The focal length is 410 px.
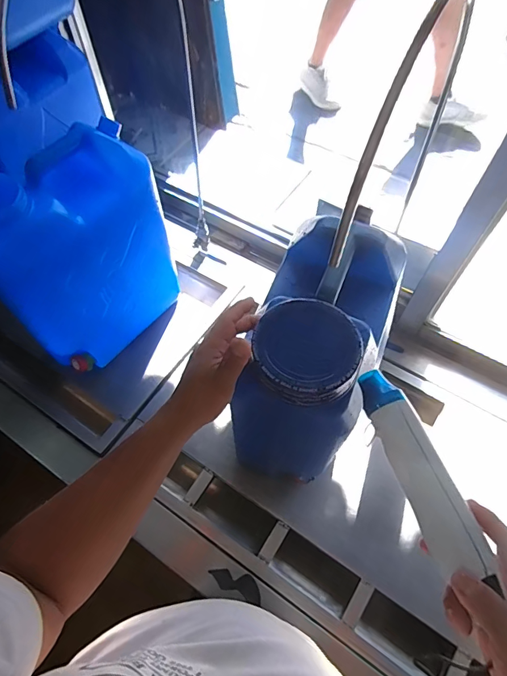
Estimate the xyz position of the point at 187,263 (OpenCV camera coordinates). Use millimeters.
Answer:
(-182, -199, 1115)

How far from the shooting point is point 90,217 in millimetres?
677

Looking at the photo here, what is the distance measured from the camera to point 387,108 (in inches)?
12.65

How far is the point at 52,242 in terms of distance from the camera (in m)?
0.646

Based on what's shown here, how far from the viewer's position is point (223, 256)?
112.9 centimetres

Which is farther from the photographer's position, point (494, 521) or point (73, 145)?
point (73, 145)

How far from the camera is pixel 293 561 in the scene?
0.764m

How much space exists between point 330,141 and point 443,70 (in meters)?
0.588

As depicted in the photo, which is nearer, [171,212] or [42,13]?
[42,13]

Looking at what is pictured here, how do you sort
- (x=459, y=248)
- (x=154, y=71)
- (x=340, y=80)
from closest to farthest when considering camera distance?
(x=459, y=248), (x=154, y=71), (x=340, y=80)

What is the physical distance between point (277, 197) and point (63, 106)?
0.607 metres

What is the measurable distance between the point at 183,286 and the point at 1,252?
0.560 metres

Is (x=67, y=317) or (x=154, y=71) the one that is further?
(x=154, y=71)

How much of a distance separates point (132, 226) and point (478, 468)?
3.566 feet

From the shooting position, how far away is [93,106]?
1.047 meters

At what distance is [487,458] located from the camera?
1128 mm

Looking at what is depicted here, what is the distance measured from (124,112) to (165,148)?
355mm

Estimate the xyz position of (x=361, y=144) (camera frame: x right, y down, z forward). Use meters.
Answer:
(0.589, -1.064, 2.373)

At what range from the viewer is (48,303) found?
0.701 metres

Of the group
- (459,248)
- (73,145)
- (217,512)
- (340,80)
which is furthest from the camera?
(340,80)

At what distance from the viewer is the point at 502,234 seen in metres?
1.965

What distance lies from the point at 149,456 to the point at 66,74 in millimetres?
980

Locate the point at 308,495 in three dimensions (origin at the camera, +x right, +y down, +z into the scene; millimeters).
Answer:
(109, 320, 806)
